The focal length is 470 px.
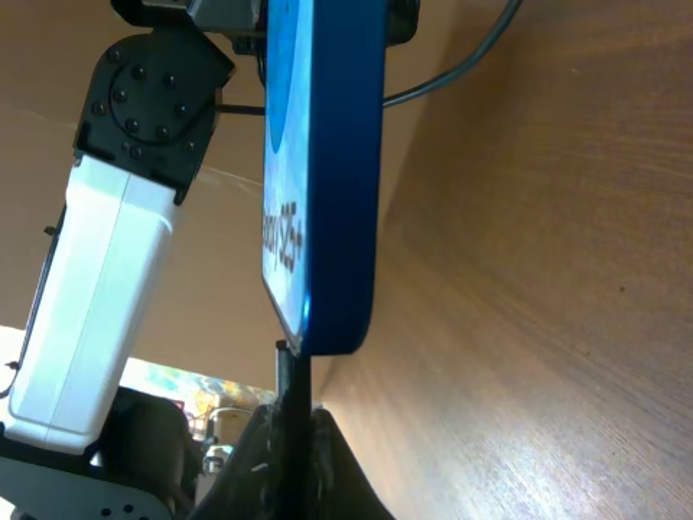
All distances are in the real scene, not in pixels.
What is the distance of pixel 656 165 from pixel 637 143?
0.03 m

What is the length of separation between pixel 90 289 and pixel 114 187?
60mm

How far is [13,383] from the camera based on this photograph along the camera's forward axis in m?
0.26

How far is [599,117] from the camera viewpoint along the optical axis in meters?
0.44

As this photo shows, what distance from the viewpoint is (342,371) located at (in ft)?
2.87

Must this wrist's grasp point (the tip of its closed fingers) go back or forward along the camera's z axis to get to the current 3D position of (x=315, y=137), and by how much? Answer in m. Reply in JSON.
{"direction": "back", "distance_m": 0.047}

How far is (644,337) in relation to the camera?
0.35m

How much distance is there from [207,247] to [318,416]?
0.79 meters

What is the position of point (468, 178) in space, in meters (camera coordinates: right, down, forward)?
(0.157, -0.107, 0.630)

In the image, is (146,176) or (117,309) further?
(117,309)

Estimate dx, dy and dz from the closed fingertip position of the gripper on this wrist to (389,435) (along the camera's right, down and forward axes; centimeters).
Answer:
(6.6, 20.5, 55.4)

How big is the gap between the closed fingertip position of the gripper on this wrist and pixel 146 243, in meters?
0.19

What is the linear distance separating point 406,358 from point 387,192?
0.34 meters

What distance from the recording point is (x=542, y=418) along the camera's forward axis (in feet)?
1.35

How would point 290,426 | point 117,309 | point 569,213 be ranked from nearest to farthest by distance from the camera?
1. point 290,426
2. point 117,309
3. point 569,213

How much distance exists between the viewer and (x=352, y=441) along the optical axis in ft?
2.48

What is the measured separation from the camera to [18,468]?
0.26 meters

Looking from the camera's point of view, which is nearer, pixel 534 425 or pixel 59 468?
pixel 59 468

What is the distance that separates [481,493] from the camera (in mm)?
456

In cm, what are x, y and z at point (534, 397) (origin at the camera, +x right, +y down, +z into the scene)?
(16.3, 12.1, 42.6)

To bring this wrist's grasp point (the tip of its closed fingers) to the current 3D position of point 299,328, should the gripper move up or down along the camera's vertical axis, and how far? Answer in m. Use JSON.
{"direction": "up", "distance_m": 0.027}

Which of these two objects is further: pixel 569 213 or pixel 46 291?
pixel 569 213

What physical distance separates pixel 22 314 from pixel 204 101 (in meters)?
0.78

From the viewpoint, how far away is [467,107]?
2.256 feet

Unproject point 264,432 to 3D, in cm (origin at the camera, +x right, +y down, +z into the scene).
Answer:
(-1.4, 2.9, 7.8)

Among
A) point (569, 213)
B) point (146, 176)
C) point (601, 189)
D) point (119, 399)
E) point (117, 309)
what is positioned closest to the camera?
point (146, 176)

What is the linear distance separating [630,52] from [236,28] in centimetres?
41.7
